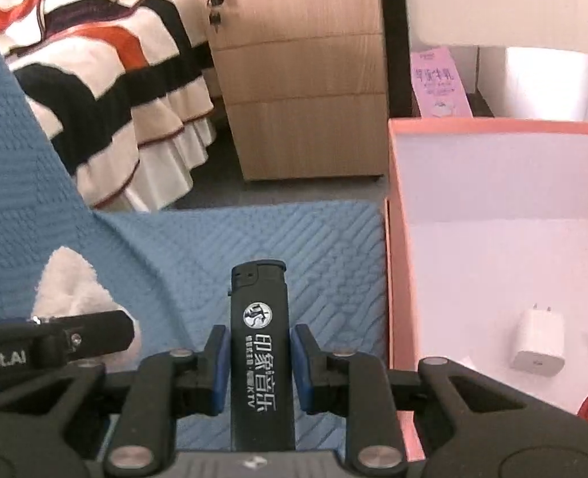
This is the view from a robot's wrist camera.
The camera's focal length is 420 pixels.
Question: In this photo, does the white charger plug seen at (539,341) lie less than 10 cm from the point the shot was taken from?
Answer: no

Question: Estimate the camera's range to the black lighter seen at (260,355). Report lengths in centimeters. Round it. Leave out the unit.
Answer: 14

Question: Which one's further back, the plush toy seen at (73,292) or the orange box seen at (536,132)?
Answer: orange box

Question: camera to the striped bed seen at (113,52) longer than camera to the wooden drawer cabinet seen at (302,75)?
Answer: no

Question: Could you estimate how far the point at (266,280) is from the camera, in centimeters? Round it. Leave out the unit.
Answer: 17

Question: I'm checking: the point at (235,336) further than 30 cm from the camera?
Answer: no

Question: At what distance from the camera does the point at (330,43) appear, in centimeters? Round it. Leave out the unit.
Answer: 87

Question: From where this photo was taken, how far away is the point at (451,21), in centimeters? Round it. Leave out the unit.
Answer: 32

